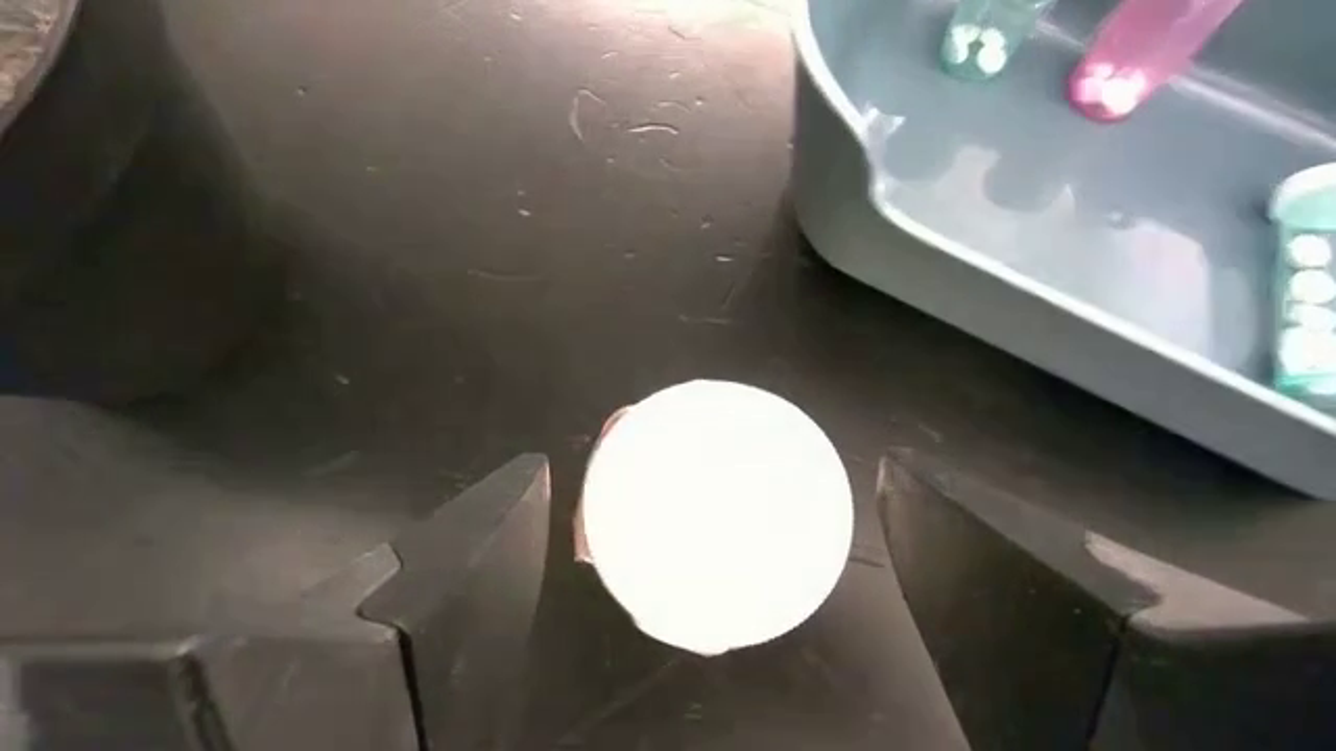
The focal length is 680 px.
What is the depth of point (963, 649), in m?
0.084
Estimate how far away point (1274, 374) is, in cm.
18.1
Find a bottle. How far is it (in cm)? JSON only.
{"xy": [1153, 34], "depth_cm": 17.5}
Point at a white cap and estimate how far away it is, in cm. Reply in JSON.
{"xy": [717, 480], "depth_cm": 11.7}
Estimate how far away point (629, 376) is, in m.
0.194
